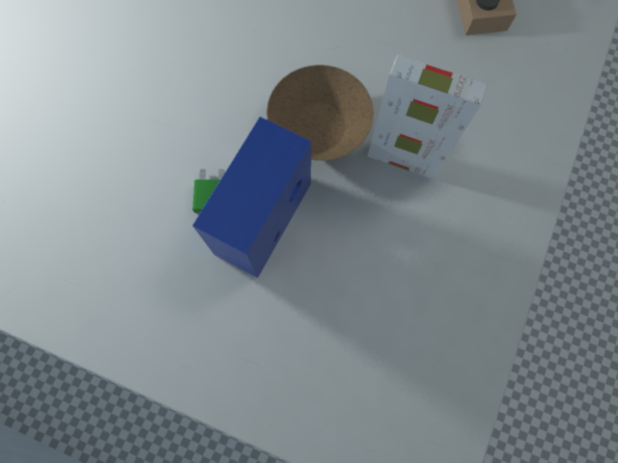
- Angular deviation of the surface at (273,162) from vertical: 90 degrees
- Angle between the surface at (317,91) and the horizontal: 47 degrees
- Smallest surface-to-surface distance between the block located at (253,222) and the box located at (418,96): 76 millimeters
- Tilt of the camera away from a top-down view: 16 degrees
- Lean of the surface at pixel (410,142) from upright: 0 degrees
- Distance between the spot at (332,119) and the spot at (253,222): 211 millimeters
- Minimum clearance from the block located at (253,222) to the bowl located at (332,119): 8 millimeters
